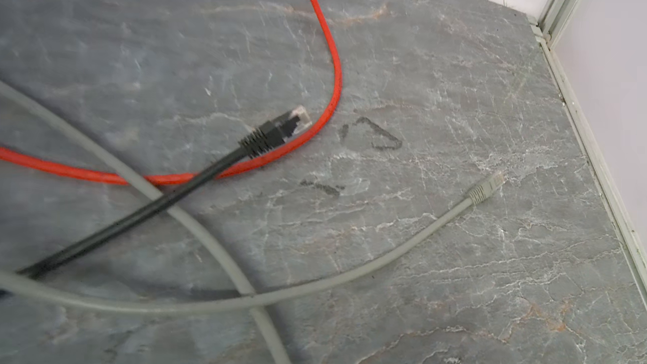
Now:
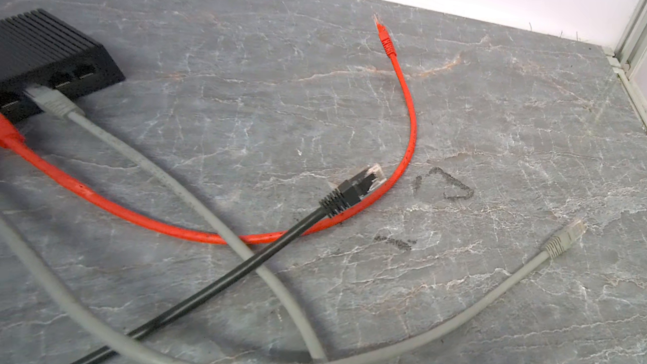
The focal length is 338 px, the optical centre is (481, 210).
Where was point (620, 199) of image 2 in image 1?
[536, 156]
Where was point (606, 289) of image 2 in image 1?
[521, 231]
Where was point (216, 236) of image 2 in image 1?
[112, 175]
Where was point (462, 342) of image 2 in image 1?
[392, 277]
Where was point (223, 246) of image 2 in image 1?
[122, 185]
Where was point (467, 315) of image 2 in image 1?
[396, 254]
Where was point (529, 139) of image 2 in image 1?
[455, 97]
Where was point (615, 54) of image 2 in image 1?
[538, 24]
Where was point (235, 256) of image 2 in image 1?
[138, 197]
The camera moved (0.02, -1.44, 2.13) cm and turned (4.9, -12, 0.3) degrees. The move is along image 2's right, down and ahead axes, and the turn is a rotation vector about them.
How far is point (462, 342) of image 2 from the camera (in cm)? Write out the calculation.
Match in image 1: (392, 277)
Lens distortion: small, but non-square pixels can throw off triangulation
Depth by eye ~ 20.6 cm
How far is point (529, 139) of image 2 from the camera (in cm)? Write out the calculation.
Match in image 1: (455, 97)
Lens distortion: small, but non-square pixels can throw off triangulation
Depth by eye ~ 33.4 cm
